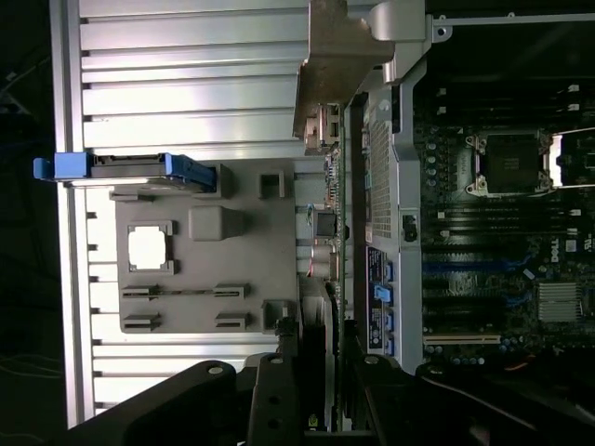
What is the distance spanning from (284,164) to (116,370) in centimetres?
33.4

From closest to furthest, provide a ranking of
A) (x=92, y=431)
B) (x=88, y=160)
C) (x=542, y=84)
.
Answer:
(x=92, y=431) → (x=88, y=160) → (x=542, y=84)

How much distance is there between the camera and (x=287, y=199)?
438 millimetres

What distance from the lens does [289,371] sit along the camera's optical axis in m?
0.103

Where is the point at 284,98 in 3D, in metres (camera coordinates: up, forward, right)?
(0.156, 0.440, -0.015)

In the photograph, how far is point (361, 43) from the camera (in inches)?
4.19

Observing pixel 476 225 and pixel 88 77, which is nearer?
pixel 476 225

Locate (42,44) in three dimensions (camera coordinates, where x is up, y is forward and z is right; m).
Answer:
(0.666, 1.311, -0.921)

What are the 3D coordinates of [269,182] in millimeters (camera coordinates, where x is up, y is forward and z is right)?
(50, 408, -30)

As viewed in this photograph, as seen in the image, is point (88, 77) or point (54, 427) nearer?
point (88, 77)

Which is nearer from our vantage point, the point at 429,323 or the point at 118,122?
the point at 429,323

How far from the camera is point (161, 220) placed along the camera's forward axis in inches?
17.08

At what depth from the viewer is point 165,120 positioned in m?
0.449

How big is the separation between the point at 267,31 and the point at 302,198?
0.675 feet

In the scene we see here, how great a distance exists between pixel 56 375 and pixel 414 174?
1.564m

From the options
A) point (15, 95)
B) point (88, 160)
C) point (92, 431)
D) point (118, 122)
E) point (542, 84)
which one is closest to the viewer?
point (92, 431)

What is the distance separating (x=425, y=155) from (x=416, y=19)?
0.176 meters

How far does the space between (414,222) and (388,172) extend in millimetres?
52

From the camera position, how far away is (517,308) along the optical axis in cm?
41.7

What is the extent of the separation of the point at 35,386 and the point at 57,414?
0.134 metres

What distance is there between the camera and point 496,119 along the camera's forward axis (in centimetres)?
41.1

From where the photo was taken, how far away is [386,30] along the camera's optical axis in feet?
0.885

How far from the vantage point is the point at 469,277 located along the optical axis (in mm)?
418
